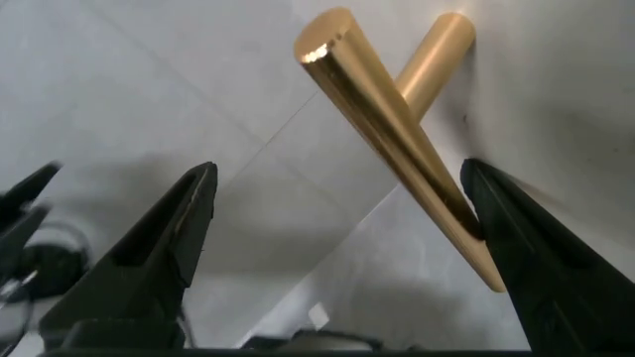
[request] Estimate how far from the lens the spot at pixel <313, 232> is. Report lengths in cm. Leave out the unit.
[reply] 82.7
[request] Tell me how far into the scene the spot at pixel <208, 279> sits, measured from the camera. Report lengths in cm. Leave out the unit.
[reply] 78.1
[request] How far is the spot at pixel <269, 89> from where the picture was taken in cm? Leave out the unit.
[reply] 57.2
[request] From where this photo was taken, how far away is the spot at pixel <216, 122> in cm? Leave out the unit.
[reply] 57.0
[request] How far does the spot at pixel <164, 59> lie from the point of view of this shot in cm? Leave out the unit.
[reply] 48.6
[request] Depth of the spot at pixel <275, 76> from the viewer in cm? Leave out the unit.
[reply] 56.4
